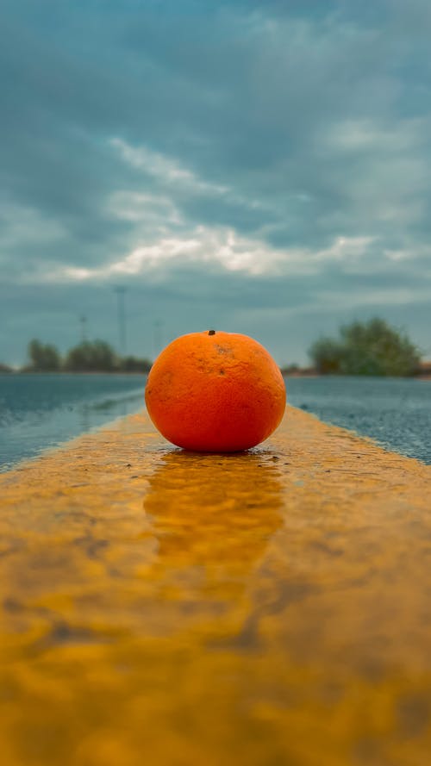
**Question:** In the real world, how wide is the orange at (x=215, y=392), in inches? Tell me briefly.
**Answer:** The real-world width of the orange at (x=215, y=392) is close to 2.8 in.

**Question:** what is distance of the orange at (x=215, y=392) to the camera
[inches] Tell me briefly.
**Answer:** The camera sees the orange at (x=215, y=392) at a depth of 15.5 in.

